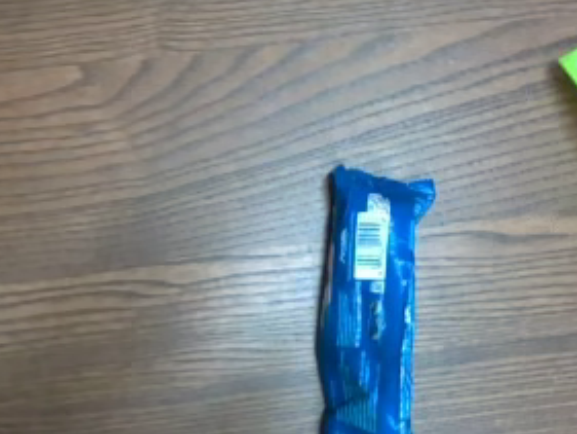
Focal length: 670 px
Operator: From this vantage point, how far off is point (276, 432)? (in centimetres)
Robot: 37.7 centimetres.
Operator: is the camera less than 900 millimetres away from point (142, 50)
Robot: Yes.
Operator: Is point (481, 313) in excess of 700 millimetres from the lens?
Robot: No.
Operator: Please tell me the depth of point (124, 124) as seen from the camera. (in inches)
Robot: 15.6 inches.
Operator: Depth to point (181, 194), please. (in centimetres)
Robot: 39.3 centimetres.
